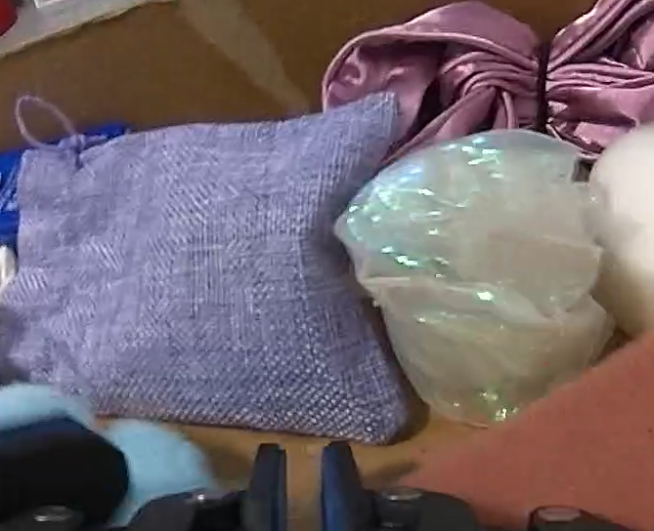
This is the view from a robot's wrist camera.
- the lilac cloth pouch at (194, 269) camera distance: 18.7 centimeters
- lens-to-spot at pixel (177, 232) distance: 19.4 centimeters
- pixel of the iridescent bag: (477, 269)
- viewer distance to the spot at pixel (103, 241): 21.9 centimeters
